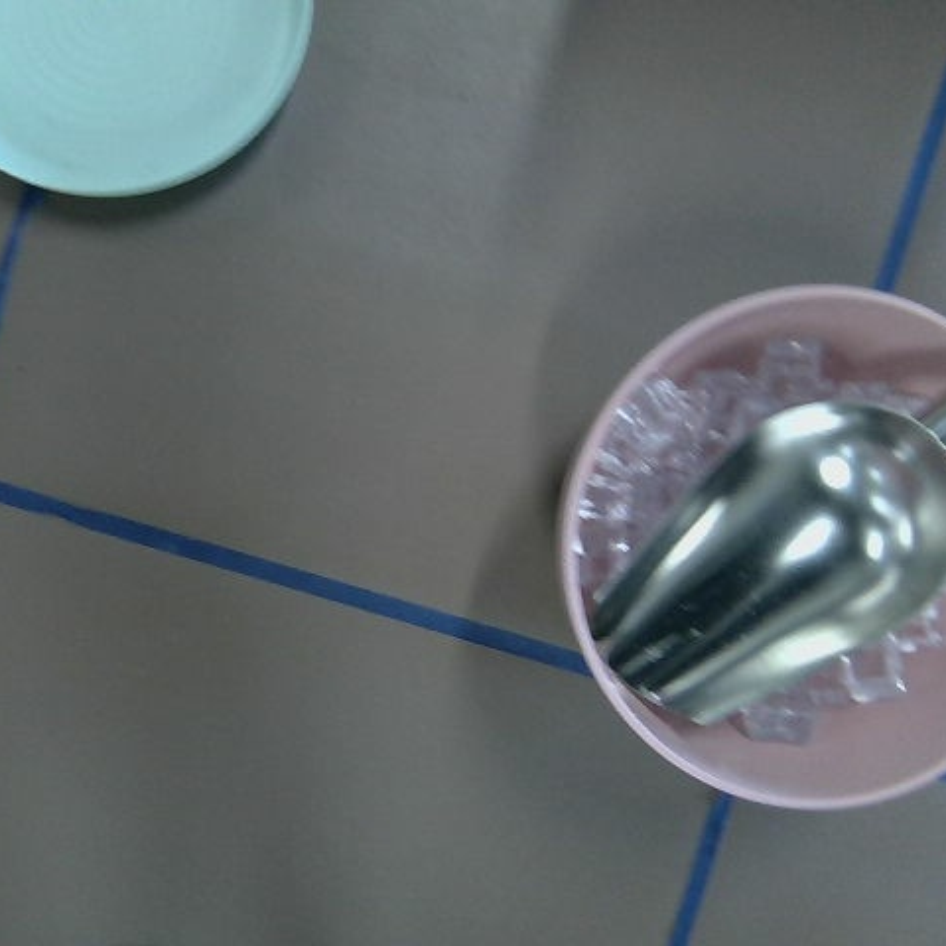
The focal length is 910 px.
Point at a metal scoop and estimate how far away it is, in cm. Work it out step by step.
Pixel: (828, 527)
Edge pixels: (753, 433), (864, 642)
Size in the image = √((864 - 753)² + (642 - 433)²) = 237 px
Real size ≈ 9.5 cm
Distance from the camera = focal length · real size / size in the image = 910 · 9.5 / 237 = 36.5 cm
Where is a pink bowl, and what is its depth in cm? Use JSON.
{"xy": [868, 753], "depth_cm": 37.2}
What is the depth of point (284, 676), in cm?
42.7
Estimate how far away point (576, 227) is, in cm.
43.6
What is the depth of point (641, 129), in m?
0.439
